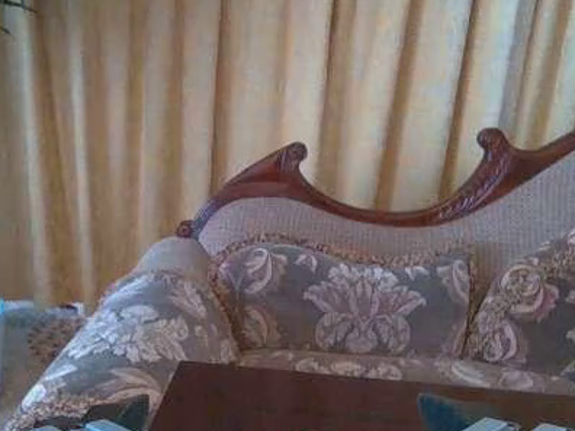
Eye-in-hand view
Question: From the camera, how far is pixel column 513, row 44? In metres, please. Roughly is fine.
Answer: 2.11 metres

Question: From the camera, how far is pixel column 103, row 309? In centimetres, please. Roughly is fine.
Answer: 124 centimetres

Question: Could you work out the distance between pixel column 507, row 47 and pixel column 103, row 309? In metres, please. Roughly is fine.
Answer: 1.66 metres

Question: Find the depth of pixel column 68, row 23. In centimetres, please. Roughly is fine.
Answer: 214 centimetres

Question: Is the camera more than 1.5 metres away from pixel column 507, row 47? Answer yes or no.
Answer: Yes

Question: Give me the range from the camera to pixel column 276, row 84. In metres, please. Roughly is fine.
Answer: 2.21 metres

